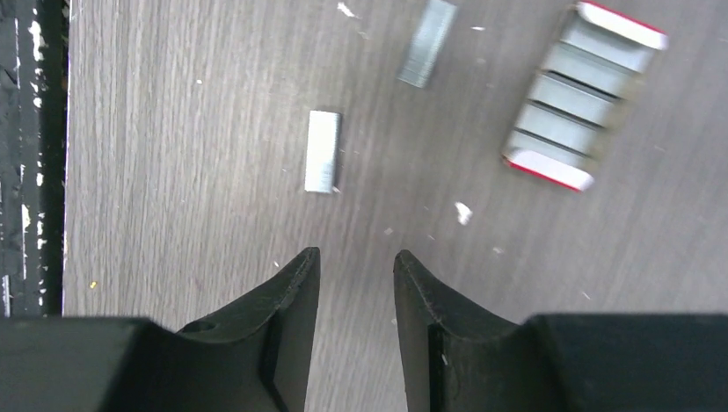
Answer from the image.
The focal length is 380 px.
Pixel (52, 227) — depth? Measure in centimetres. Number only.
18.9

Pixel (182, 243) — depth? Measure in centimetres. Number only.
19.1

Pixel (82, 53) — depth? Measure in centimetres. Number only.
16.6

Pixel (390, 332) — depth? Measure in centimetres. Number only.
20.5

